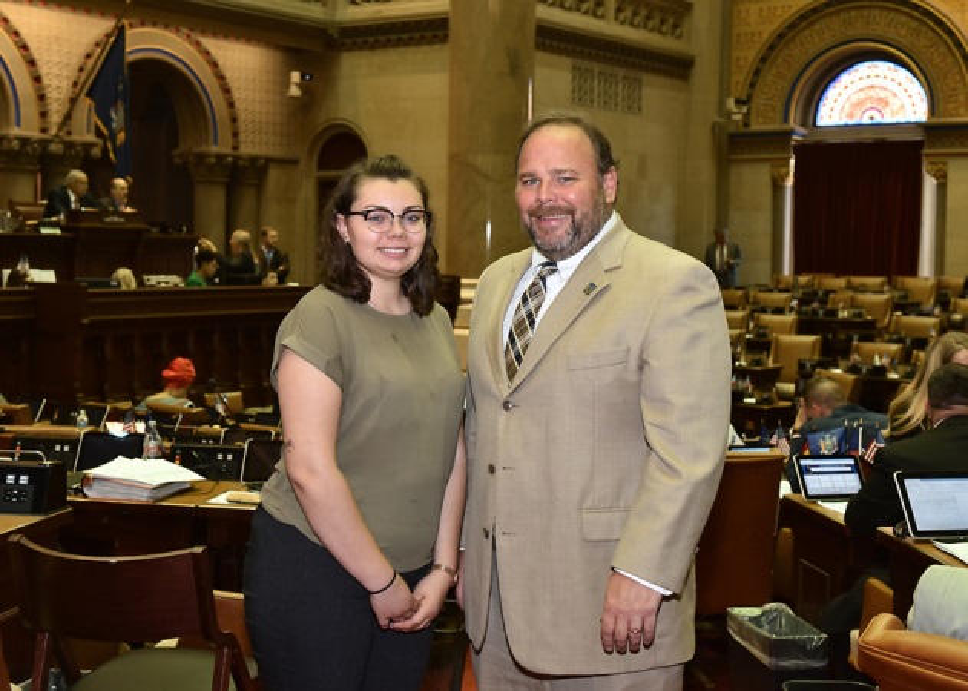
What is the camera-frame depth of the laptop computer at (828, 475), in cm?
482.4
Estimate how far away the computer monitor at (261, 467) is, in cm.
469.1
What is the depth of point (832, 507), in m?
4.688
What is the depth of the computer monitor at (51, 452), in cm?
482.8
